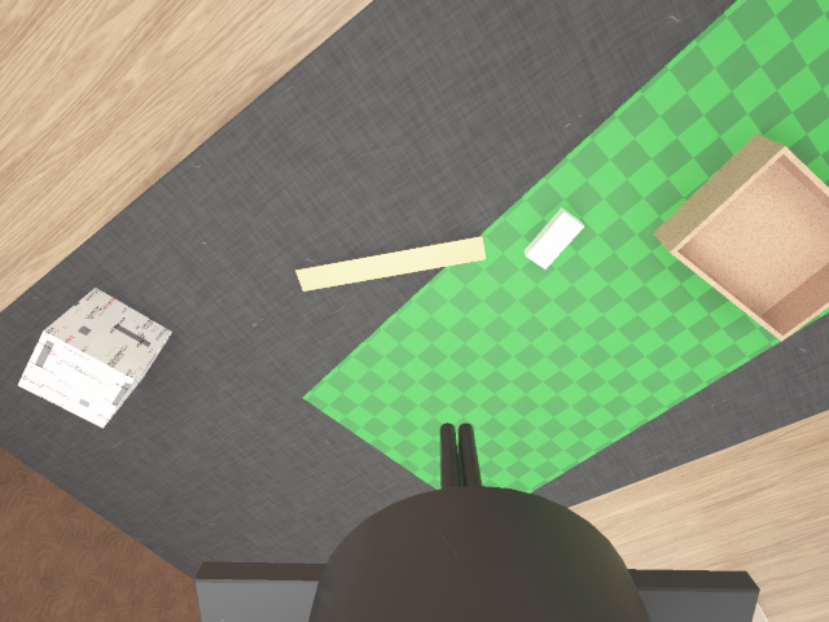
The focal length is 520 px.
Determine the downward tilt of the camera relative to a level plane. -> Approximately 59°
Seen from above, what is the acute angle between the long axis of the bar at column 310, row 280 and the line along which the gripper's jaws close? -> Approximately 12°
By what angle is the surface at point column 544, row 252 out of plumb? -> Approximately 90°
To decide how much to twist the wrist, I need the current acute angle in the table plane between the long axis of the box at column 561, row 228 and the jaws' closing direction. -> Approximately 56°
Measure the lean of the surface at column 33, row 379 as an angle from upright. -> Approximately 90°
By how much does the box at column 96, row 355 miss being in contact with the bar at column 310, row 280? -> Approximately 6.2 in
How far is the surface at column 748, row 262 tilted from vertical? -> Approximately 90°
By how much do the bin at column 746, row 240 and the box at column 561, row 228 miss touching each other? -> Approximately 2.6 in
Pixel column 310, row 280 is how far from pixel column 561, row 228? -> Approximately 9.4 in
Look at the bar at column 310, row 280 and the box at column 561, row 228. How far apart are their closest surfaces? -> Approximately 1.4 in
